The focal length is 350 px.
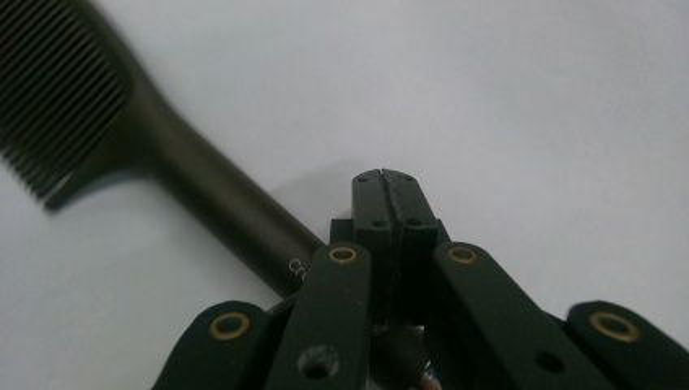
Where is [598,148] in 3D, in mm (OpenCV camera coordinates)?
(102, -18, 139)

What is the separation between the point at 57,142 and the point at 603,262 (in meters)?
0.171

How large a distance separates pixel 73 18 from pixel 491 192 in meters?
0.137

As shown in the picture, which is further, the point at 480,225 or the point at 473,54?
the point at 473,54

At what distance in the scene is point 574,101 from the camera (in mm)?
144

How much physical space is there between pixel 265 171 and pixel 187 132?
0.092 ft

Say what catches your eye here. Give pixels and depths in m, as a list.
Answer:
- dark comb (163, 163): 0.087 m

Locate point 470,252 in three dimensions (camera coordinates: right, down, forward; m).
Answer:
(0.027, 0.012, 0.075)

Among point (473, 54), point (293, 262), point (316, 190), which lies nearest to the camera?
point (293, 262)

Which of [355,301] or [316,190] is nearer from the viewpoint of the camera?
[355,301]

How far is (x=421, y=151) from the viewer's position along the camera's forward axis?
12.5 centimetres

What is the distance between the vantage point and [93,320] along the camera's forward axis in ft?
0.307

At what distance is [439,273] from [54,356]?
0.324ft

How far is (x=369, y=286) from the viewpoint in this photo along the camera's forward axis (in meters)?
0.063

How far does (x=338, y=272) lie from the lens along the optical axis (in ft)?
0.221

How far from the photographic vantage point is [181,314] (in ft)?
0.320

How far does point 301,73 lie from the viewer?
127 millimetres

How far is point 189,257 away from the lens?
0.102 m
